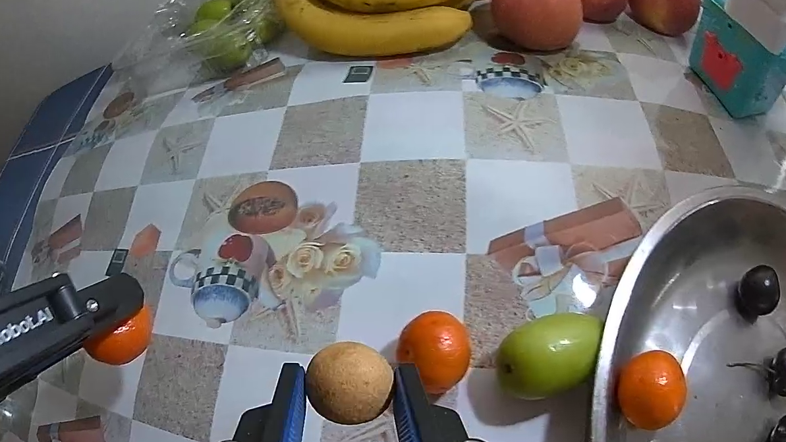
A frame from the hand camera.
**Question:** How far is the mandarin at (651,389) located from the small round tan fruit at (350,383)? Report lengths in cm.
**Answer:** 13.3 centimeters.

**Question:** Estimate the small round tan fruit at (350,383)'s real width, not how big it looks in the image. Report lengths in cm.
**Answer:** 2.5 centimeters.

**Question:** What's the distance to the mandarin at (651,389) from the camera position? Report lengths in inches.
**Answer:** 5.2 inches.

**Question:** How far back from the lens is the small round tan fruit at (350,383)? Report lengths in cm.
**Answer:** 11.0 centimeters.

